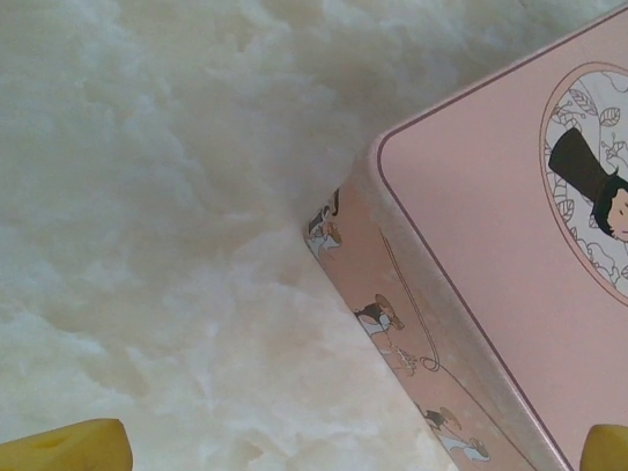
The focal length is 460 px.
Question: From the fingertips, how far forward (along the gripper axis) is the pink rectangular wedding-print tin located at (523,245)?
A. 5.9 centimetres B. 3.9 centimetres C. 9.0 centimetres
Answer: C

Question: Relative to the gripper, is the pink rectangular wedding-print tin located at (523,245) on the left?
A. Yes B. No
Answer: B

